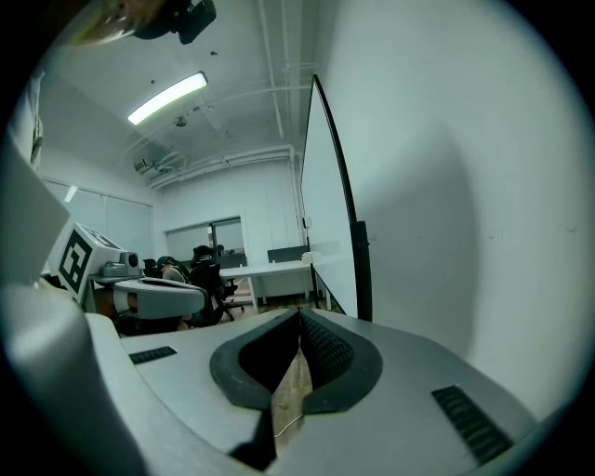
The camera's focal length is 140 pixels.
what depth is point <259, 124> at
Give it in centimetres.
238.6 cm
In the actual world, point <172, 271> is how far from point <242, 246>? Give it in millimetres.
1552 mm
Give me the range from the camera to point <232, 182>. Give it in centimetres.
271.2 cm
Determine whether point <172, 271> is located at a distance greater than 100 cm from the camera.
yes
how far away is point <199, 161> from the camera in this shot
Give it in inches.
90.3 in
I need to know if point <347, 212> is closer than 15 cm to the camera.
no
